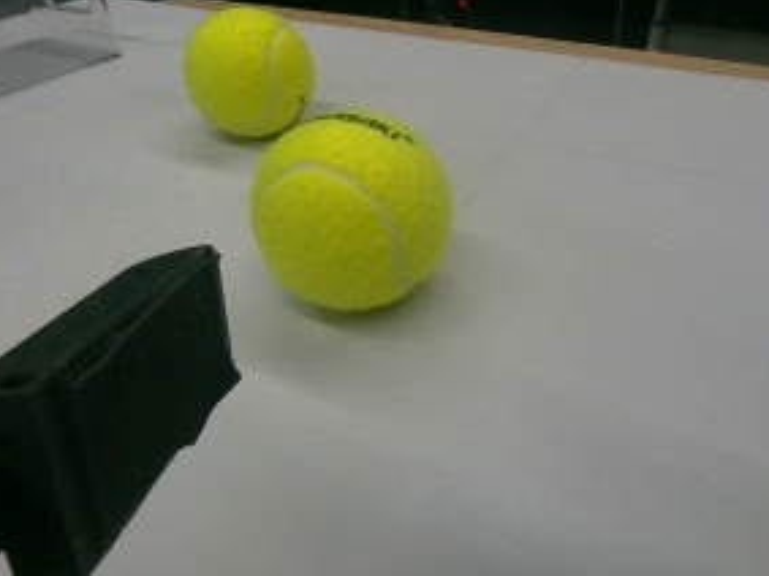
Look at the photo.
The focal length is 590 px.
distance camera to the lettered ball at pixel 354,210 (cm): 17
the plain ball at pixel 251,72_width (cm): 6
